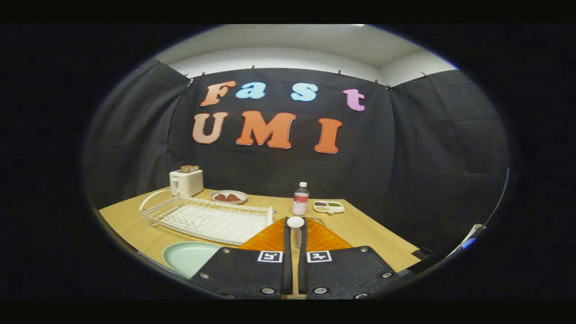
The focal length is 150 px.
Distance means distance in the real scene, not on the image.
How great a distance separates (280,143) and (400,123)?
33.40 inches

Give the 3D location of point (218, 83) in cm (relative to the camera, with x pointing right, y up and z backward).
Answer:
(-53.2, 70.5, -80.4)

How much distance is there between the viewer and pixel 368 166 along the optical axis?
0.860 m

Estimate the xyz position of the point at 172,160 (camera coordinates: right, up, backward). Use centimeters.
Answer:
(-87.5, 6.3, -81.8)

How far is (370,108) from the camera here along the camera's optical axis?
2.768 ft

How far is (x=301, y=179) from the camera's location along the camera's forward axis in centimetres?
85.9

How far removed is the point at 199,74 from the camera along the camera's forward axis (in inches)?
33.16

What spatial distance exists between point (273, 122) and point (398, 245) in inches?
36.06

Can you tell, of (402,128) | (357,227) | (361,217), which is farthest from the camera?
(402,128)

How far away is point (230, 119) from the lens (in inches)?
32.47

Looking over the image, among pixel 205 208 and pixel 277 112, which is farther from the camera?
pixel 277 112

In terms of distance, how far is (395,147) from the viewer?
2.752ft

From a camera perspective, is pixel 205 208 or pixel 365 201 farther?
pixel 365 201

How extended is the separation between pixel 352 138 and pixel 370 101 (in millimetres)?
373

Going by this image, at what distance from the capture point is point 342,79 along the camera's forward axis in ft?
2.716

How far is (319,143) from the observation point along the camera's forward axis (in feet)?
2.785

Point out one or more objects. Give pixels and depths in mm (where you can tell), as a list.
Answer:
- white wire dish rack [207,218]
- clear bottle [301,199]
- orange basket [266,240]
- pale green plate [188,258]: 206 mm
- spoon [295,222]
- wooden table [368,234]: 435 mm

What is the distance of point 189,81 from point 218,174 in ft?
3.157
